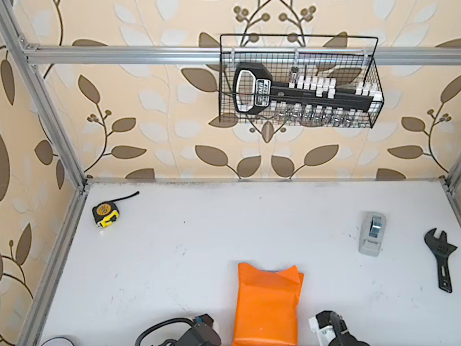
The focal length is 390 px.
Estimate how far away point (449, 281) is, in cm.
99.3
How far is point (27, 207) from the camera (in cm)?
99.4
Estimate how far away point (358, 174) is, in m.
1.242
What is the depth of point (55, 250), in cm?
113.1
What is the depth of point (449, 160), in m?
1.193
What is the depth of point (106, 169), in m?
1.243
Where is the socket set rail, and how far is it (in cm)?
(255, 92), 86.1 cm
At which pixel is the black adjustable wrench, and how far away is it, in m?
(440, 245), 1.058 m
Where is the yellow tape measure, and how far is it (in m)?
(104, 213), 1.103 m
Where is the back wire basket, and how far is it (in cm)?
(265, 80), 83.2 cm
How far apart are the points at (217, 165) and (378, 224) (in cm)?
51.3
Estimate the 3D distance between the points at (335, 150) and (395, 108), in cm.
20.1
